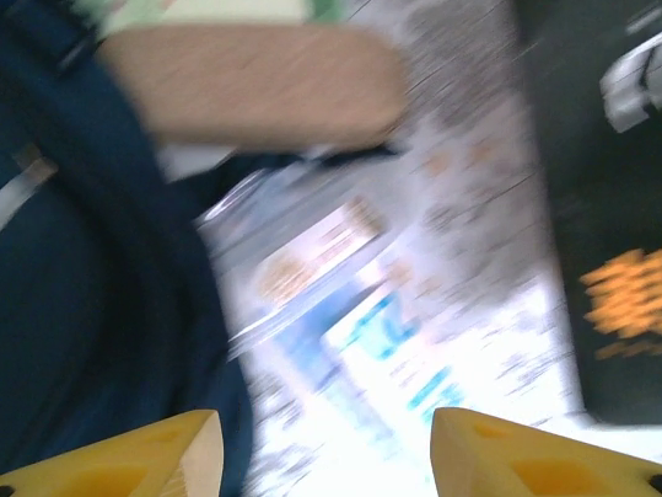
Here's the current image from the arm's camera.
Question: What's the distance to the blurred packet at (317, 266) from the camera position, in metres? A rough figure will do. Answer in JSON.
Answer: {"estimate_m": 0.26}

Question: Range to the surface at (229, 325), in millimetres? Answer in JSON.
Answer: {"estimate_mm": 180}

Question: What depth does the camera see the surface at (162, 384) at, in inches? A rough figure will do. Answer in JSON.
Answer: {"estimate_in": 7}

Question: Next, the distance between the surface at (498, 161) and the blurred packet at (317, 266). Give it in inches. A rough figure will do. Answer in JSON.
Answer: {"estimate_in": 5}

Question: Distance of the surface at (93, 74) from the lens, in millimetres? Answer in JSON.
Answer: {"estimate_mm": 210}

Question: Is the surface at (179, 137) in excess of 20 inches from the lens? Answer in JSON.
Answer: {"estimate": false}

